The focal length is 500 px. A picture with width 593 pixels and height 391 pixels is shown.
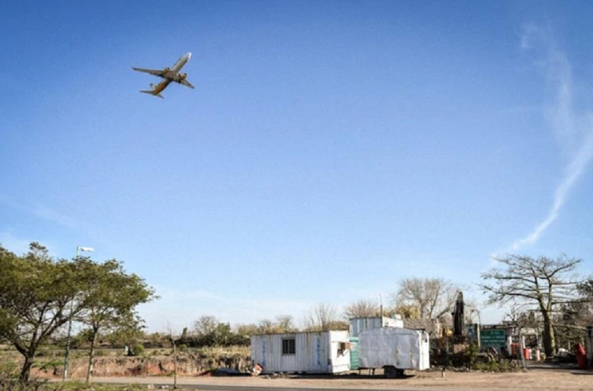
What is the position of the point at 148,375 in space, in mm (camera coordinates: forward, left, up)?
(40438, 11889, -14438)

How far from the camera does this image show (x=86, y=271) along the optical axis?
25.4 m

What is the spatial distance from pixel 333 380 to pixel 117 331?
42.6ft

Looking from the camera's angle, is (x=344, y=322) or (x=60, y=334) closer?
(x=60, y=334)

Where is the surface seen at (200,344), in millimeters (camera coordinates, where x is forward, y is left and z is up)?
(63281, 12043, -18717)

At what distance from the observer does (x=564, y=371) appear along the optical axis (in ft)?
101

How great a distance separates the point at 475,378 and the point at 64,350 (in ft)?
144

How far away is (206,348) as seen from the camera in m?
55.2

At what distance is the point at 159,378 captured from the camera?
36844 mm

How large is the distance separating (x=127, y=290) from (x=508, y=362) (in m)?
24.4

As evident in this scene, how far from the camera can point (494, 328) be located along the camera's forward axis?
43.3m

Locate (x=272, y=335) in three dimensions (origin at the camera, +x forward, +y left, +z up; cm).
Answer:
(3681, 176, -1024)

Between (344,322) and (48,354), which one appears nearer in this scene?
(48,354)

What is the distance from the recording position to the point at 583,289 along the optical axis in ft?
165

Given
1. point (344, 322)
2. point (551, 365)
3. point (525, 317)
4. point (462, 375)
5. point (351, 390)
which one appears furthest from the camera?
point (344, 322)

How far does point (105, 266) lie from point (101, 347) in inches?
1555

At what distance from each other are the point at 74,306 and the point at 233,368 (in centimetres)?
1898

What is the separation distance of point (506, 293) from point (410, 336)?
19424 millimetres

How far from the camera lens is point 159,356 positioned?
148 feet

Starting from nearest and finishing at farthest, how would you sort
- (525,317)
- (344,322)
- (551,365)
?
(551,365), (525,317), (344,322)

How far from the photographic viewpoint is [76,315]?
25.5 m

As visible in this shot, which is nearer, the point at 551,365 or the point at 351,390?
the point at 351,390

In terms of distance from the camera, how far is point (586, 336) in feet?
112
